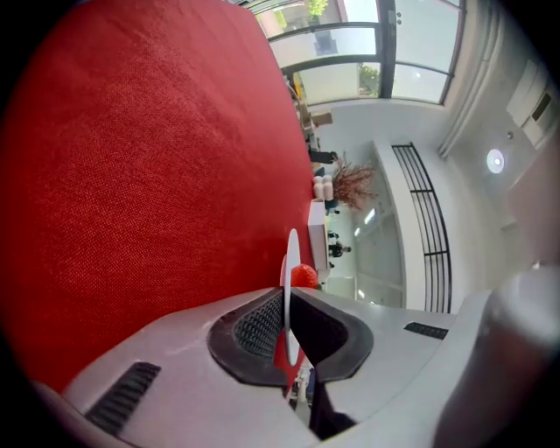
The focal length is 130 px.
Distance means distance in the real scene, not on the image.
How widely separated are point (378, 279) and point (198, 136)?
4.966 m

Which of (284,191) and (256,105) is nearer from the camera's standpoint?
(256,105)

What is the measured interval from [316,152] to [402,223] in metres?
2.298

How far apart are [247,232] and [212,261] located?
4.2 centimetres

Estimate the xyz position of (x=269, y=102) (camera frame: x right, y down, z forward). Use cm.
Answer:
(-2.2, -18.7, 16.4)

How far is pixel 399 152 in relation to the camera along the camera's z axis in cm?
270.5

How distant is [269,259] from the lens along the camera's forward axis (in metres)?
0.147

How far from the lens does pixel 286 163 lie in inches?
8.98

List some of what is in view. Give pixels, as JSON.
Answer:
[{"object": "plate", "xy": [287, 259]}, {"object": "strawberry", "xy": [304, 276]}]

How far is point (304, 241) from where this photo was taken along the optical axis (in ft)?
1.057

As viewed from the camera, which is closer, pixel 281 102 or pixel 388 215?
pixel 281 102

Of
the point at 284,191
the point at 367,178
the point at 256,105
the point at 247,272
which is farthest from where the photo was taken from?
the point at 367,178

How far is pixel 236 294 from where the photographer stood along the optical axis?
9.2 cm

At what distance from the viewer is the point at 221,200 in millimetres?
86

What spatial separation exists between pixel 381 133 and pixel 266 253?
4.332 meters

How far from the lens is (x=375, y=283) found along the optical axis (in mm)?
3640

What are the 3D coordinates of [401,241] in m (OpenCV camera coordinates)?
(2.423, 0.384, 2.184)

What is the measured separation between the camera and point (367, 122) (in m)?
2.454
